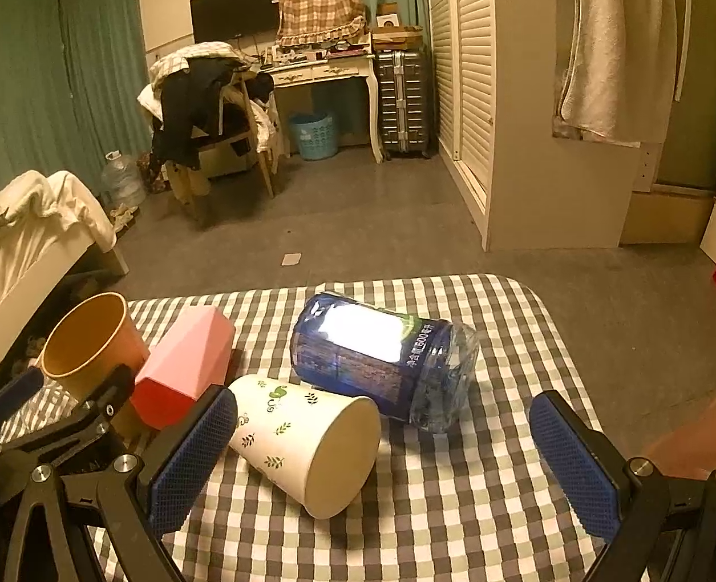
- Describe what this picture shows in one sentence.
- A gripper reaches over a checked cloth holding a few cups and a clear bottle with a blue label, with a lived-in room behind it.
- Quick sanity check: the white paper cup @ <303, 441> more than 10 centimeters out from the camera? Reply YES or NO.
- YES
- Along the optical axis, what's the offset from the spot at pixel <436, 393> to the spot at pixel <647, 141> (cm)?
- 65.8 centimeters
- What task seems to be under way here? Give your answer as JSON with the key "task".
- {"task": "picking up or sorting items on a table"}
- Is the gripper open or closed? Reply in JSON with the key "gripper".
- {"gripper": "open"}
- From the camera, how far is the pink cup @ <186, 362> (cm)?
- 20.9 centimeters
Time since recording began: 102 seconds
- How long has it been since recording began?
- It has been 102 seconds since recording began.
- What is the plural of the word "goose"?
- Geese
